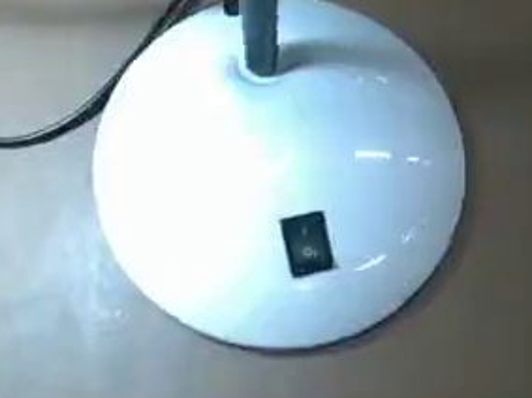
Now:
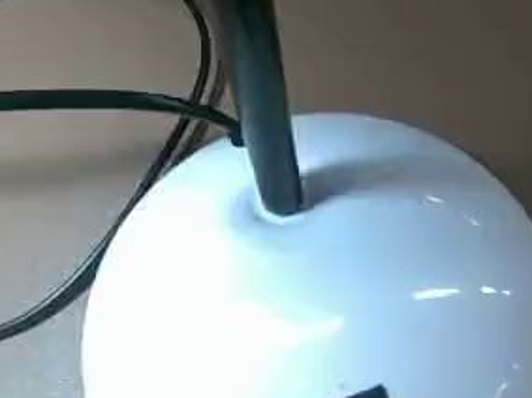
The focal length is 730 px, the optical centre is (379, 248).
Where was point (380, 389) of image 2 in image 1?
[321, 216]
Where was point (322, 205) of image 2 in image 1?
[292, 72]
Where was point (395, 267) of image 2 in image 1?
[343, 129]
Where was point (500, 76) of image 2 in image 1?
out of view
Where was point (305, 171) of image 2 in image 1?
[281, 43]
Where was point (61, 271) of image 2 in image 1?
[78, 98]
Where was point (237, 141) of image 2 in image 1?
[231, 12]
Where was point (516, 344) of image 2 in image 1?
[426, 199]
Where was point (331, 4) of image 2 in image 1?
out of view
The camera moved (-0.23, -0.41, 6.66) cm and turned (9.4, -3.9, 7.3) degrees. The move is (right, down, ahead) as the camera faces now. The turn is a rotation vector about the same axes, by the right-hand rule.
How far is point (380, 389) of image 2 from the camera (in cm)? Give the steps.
Same point in image 1: (321, 216)
Lens distortion: small
Without the rotation = (321, 216) rotated by (-9.4, 3.9, -7.3) degrees = (375, 340)
Parallax in y = 340 - 389 = -49 px
Pixels from centre = 340 - 248 = 92 px
Depth = (focal length × move down - pixels from centre × move ahead) / parallax = (730 × (-0.41) - 92 × 6.66) / (-49) = (-299.3 - 612.72) / (-49) = -912.02 / (-49) = 18.6 cm
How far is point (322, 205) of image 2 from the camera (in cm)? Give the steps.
Same point in image 1: (292, 72)
Lens distortion: small
Without the rotation = (292, 72) rotated by (-9.4, 3.9, -7.3) degrees = (330, 204)
Parallax in x = 330 - 322 = 8 px, too small to triangulate
Estimated depth ≈ 21.0 cm
